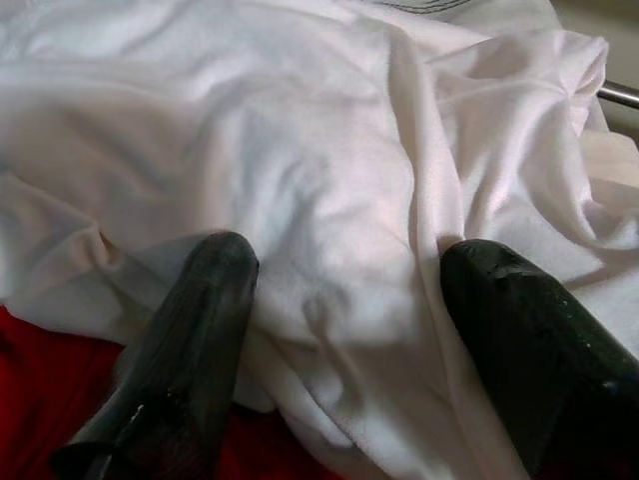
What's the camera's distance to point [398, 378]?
8.6 centimetres
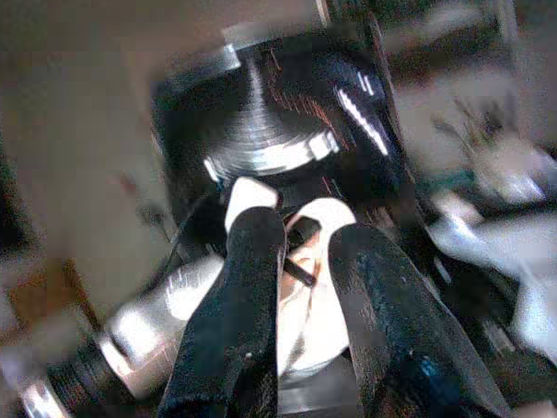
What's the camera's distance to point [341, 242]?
9.2 centimetres
